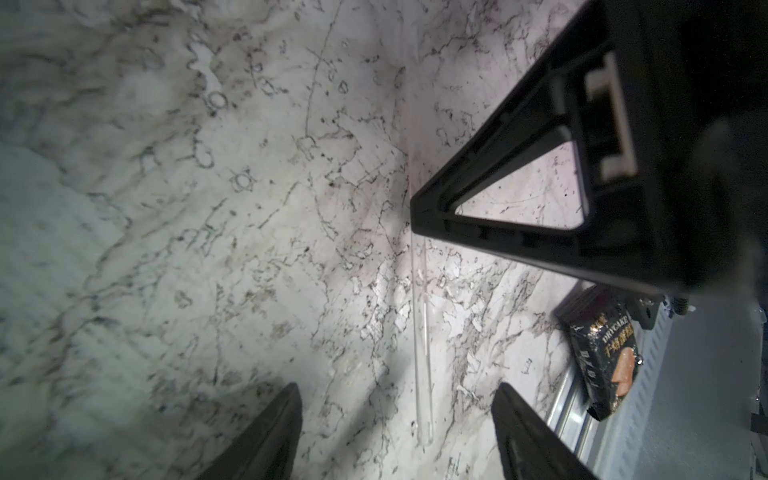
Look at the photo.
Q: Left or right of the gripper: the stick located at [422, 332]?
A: right
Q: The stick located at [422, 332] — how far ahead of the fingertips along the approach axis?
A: 3.6 cm
